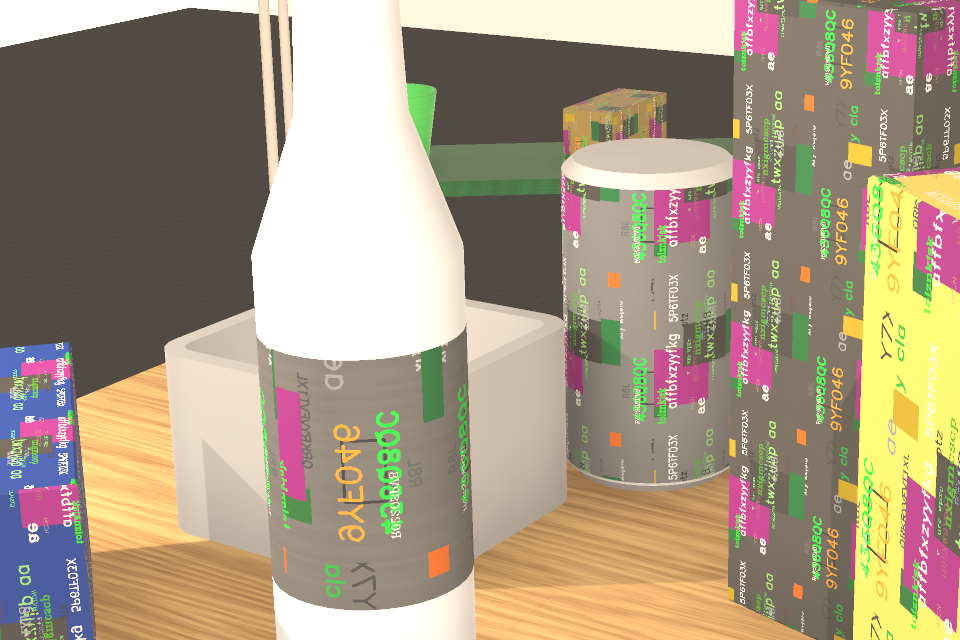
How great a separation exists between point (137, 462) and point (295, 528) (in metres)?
0.236

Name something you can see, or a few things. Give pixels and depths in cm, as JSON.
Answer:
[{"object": "can", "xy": [647, 311], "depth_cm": 71.5}]

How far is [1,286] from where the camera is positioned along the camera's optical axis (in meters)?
3.532

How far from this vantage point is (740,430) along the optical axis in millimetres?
629

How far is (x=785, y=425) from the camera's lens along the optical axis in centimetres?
61.3

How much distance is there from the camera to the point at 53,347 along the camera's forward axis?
0.672 metres

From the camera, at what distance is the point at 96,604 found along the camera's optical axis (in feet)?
2.173

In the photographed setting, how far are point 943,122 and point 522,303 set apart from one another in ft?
9.165

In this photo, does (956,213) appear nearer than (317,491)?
Yes

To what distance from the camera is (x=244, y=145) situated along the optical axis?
4.572 m

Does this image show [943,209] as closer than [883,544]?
Yes

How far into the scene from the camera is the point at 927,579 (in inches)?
15.66

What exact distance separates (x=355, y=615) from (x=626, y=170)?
0.719 ft

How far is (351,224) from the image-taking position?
1.748ft

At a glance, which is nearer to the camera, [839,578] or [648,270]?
[839,578]

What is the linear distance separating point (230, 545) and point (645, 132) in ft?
5.394

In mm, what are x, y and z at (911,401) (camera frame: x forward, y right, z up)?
(397, 86, -16)

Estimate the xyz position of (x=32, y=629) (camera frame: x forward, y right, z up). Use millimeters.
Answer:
(565, -128, -88)
